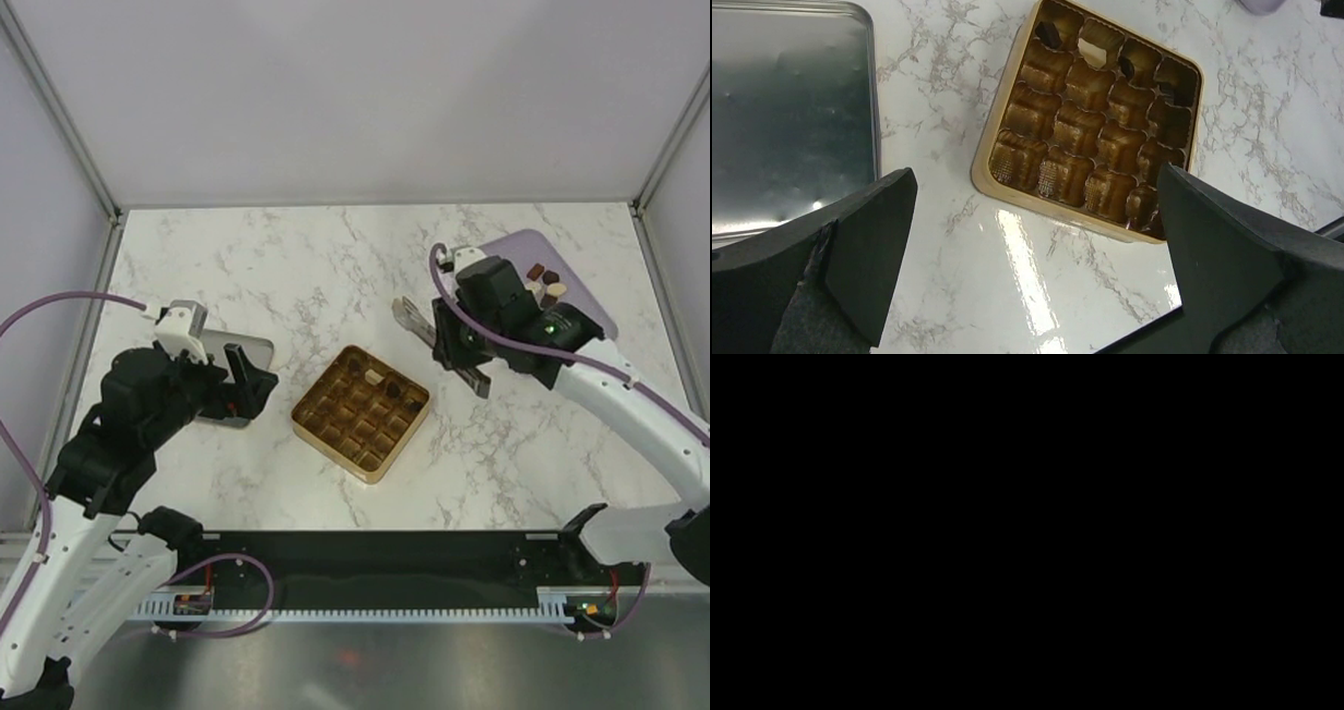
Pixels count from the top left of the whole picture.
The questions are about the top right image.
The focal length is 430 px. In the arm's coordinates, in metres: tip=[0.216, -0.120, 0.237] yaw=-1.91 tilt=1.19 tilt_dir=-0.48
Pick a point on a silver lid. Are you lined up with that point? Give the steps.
Silver lid: at (776, 116)
Spot straight below the gripper: (945, 220)
Offset right in the picture ≈ -0.134 m
Offset up in the picture ≈ 0.075 m
Picture right, in the arm's axes = (cos(yaw), sin(yaw)) = (cos(-1.91), sin(-1.91)) = (-0.333, -0.943)
Picture up, in the arm's axes = (-sin(yaw), cos(yaw)) = (0.943, -0.333)
Move = offset right * picture right + offset up * picture up = -0.134 * (-0.333, -0.943) + 0.075 * (0.943, -0.333) = (0.115, 0.101) m
New position = tip + move = (0.216, -0.120) + (0.115, 0.101) = (0.331, -0.019) m
Length of the move = sqrt(0.115^2 + 0.101^2) = 0.153 m
Lined up (within 0.02 m)? 0.153 >= 0.02, so no
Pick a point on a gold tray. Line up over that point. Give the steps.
Gold tray: at (1068, 128)
Spot straight below the gripper: (945, 220)
Offset right in the picture ≈ 0.102 m
Offset up in the picture ≈ 0.084 m
Picture right, in the arm's axes = (cos(yaw), sin(yaw)) = (cos(-1.91), sin(-1.91)) = (-0.333, -0.943)
Picture up, in the arm's axes = (-sin(yaw), cos(yaw)) = (0.943, -0.333)
Move = offset right * picture right + offset up * picture up = 0.102 * (-0.333, -0.943) + 0.084 * (0.943, -0.333) = (0.045, -0.124) m
New position = tip + move = (0.216, -0.120) + (0.045, -0.124) = (0.261, -0.244) m
Length of the move = sqrt(0.045^2 + (-0.124)^2) = 0.132 m
Lined up to begin with (within 0.02 m)? 0.132 >= 0.02, so no
